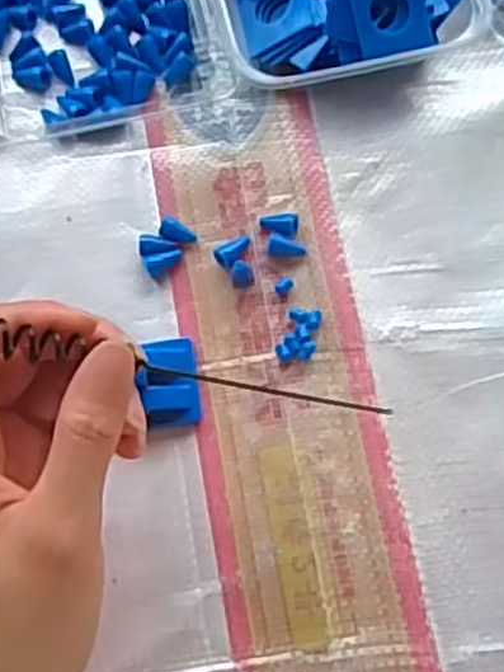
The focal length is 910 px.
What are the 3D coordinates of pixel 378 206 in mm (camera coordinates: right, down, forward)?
(55, -57, 389)

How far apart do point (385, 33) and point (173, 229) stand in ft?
0.408

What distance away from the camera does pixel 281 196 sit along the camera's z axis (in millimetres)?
389

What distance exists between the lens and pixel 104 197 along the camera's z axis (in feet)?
1.293

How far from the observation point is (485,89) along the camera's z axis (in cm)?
40.2

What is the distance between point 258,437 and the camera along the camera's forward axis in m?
0.364

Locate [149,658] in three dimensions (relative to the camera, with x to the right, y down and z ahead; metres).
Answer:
(-0.038, 0.118, 0.344)

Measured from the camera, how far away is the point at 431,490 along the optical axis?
1.177ft

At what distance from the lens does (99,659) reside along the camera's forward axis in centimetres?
34.2

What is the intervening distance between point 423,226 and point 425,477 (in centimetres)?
10.5

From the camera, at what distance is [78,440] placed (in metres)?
0.271

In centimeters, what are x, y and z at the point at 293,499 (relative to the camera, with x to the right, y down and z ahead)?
(1.6, 6.3, 35.7)

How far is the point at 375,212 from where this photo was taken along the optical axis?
38.8 centimetres

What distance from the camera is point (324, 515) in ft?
1.168

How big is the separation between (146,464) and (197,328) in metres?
0.058

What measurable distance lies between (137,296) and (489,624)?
0.617 ft

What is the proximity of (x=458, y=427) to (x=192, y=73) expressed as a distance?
196 mm

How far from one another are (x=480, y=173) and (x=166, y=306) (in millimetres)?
147
